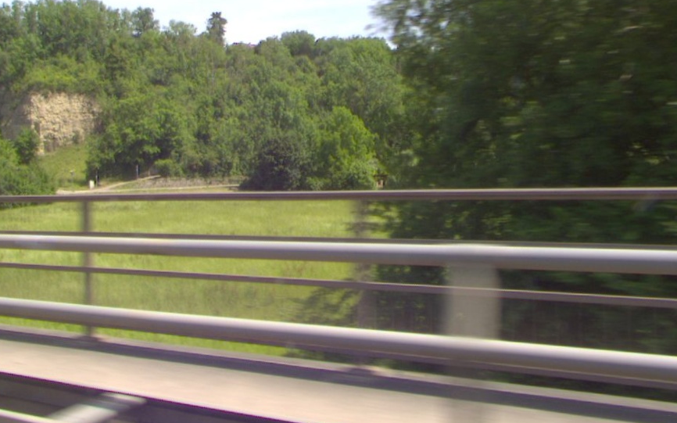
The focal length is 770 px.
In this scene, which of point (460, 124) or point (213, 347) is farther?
point (213, 347)

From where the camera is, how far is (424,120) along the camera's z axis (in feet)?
68.5

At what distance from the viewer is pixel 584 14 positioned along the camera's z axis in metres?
13.1

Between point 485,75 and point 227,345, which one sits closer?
point 485,75

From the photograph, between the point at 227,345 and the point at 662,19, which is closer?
the point at 662,19

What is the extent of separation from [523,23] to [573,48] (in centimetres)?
126

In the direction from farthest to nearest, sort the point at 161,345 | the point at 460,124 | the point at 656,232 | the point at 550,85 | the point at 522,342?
the point at 161,345 → the point at 460,124 → the point at 550,85 → the point at 522,342 → the point at 656,232

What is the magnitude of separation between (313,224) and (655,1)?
52801mm

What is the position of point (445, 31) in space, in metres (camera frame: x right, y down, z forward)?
(2.49, -4.19, 19.13)

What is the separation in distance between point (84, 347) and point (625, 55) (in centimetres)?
1824

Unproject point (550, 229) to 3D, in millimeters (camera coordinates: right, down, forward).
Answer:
(2725, 226, 10631)

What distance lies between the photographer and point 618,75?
12.3 m

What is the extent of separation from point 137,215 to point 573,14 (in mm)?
63880

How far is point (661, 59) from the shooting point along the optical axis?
1059 cm

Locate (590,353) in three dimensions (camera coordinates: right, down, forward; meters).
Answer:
(3.10, 1.71, 10.27)

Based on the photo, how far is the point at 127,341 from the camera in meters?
24.4

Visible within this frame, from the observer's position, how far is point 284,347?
2497 cm

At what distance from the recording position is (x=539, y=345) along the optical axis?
10281mm

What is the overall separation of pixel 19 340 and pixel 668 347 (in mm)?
21095

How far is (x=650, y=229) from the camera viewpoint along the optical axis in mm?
9435

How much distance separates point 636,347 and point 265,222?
58.9 m

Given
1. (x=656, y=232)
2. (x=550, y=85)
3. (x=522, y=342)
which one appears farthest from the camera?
(x=550, y=85)

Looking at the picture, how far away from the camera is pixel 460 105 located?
16.0 m
